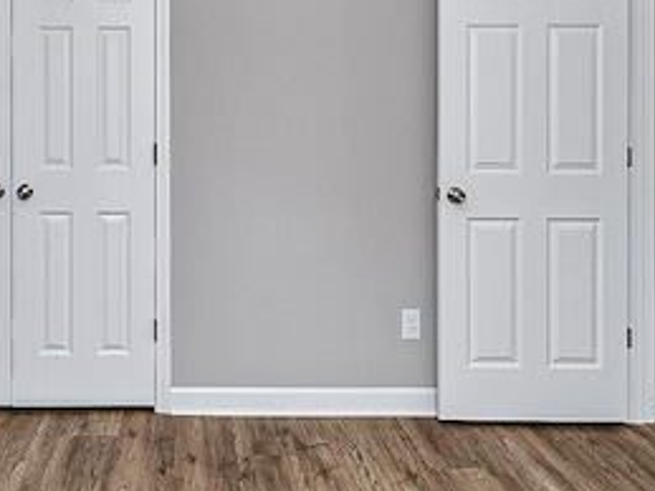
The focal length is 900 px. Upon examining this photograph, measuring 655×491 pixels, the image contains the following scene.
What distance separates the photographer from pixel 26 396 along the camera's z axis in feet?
12.5

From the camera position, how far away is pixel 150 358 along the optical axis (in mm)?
3899

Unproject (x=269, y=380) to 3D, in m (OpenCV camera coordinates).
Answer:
(-0.26, 0.57, 4.01)

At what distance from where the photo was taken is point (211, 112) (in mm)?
3800

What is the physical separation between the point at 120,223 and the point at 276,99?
2.81 feet

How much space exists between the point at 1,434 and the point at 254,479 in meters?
1.06

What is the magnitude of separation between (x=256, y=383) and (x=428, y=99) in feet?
4.65

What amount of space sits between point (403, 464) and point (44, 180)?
5.88 ft

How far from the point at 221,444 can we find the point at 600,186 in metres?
1.86

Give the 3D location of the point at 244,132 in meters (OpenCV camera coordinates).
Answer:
(-0.36, -0.48, 3.84)

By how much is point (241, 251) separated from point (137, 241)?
1.47ft

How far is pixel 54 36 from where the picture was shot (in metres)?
3.60

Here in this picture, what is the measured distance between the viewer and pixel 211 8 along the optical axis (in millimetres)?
3735

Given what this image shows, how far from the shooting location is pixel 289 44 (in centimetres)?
381

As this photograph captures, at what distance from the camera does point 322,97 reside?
12.7 feet

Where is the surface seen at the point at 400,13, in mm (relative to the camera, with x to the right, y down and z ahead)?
(309, -990, 3878)

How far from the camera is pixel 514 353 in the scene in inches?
158

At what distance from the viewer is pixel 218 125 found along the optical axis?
3.82 metres
